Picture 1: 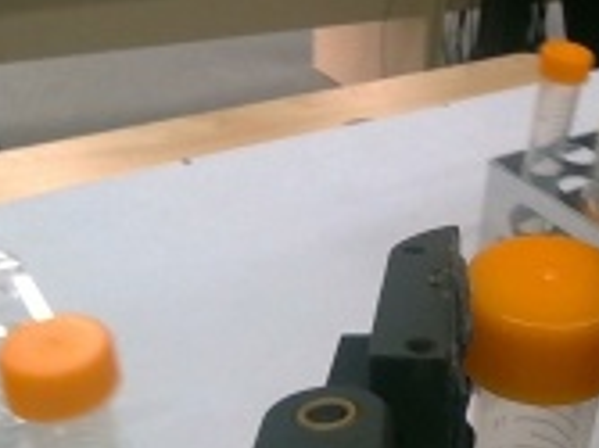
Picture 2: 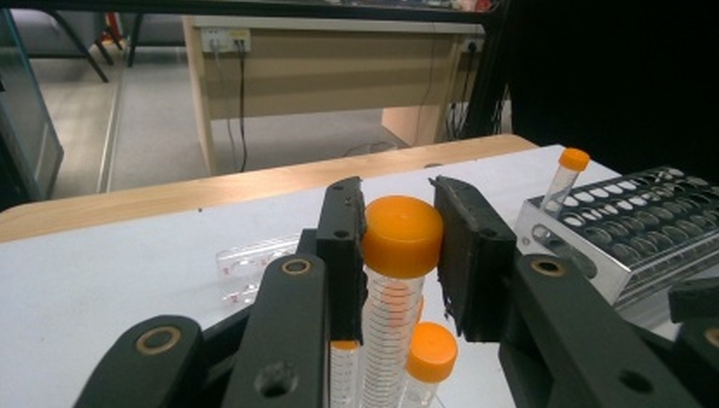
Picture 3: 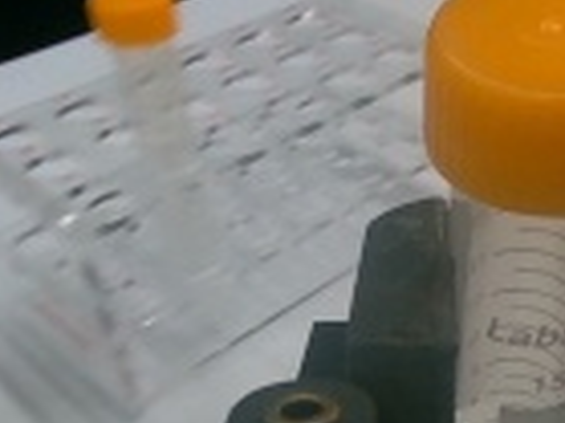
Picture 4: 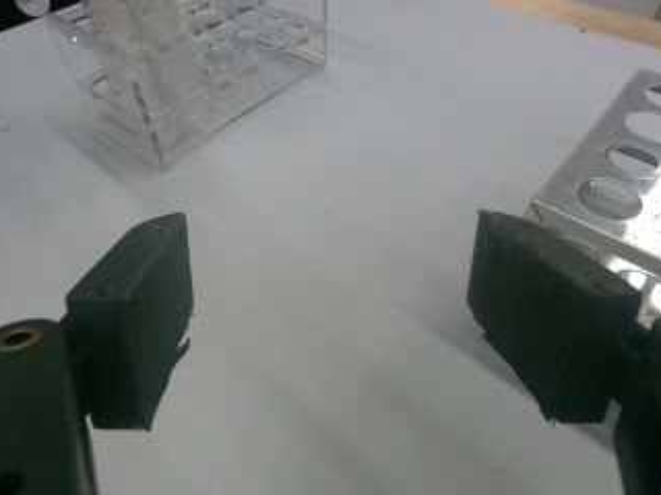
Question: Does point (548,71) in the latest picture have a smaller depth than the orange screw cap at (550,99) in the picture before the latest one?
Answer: No.

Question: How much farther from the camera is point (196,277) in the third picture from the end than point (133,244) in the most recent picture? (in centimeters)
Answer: 23.9 cm.

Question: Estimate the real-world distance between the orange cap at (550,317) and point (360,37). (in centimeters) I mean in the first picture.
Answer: Approximately 203.2 cm.

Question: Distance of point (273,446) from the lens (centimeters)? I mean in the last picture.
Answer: Approximately 16.9 cm.

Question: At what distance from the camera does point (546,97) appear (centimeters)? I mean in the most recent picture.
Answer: Approximately 31.1 cm.

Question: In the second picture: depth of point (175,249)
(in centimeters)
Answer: Approximately 34.9 cm.

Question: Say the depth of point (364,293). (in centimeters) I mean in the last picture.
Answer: Approximately 21.2 cm.

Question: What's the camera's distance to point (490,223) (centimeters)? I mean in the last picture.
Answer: Approximately 9.6 cm.

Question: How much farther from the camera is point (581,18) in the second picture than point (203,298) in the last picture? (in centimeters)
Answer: 97.3 cm.

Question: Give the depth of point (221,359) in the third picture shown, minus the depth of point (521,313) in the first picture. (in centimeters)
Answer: 20.9 cm.

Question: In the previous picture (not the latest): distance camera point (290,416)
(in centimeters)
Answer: Approximately 7.3 cm.

